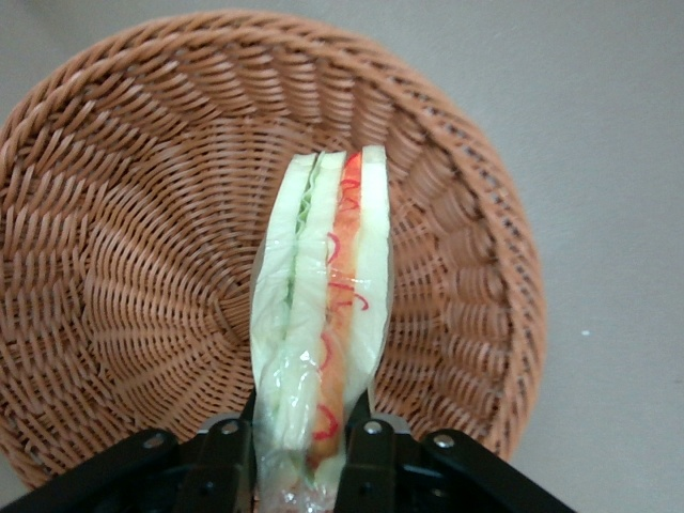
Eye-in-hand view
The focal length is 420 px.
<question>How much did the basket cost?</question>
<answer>Can't tell from the photo</answer>
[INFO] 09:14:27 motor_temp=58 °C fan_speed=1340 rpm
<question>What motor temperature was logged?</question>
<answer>58 °C</answer>
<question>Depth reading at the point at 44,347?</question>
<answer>23.7 cm</answer>
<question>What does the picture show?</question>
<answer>A black gripper is at a plastic-wrapped sandwich over a round woven basket on a plain grey surface.</answer>
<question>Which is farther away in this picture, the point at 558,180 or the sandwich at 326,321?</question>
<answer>The point at 558,180</answer>
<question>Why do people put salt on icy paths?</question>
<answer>Salt lowers the freezing point of water, which helps the ice melt.</answer>
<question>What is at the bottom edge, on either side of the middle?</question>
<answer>Black gripper fingers</answer>
